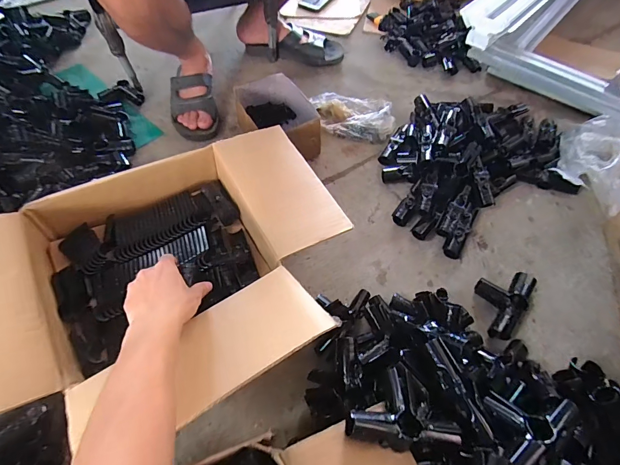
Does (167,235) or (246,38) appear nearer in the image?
(167,235)

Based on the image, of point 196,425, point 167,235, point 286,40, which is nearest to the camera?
point 196,425

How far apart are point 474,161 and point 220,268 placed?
0.562 meters

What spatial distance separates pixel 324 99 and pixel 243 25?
0.348m

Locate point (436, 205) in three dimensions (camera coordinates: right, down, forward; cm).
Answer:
(25.3, -5.4, 72.0)

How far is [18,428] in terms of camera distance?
1.543 ft

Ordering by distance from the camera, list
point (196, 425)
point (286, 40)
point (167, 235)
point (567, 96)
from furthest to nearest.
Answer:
point (286, 40)
point (567, 96)
point (167, 235)
point (196, 425)

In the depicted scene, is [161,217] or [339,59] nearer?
[161,217]

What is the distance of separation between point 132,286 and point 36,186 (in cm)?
39.1

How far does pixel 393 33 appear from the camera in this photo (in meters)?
1.108

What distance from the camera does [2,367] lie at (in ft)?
1.347

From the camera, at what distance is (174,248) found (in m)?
0.607

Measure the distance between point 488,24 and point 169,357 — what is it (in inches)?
36.71

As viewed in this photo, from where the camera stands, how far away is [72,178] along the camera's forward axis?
711 millimetres

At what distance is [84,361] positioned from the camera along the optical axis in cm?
49.8

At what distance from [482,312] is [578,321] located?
0.173 metres

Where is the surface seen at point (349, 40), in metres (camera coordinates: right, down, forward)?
(0.127, -0.612, 1.144)

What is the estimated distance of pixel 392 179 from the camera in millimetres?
814

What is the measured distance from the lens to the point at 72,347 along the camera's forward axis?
19.82 inches

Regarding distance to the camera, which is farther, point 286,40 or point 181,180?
point 286,40

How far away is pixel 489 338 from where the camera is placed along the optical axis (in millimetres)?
604

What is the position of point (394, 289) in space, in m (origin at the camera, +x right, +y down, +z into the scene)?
(0.154, 0.103, 0.652)

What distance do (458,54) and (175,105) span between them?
2.663 feet
